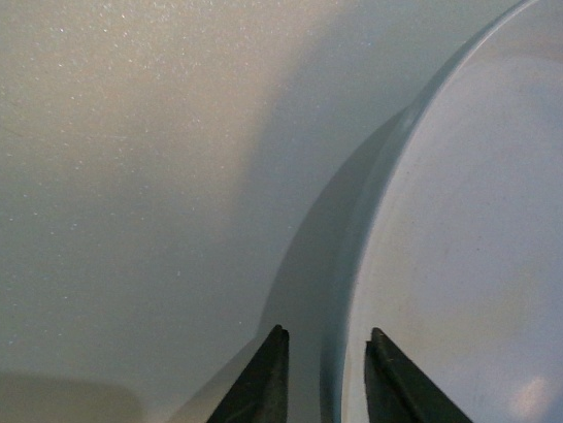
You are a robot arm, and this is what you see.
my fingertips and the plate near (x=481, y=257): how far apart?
6.2 cm
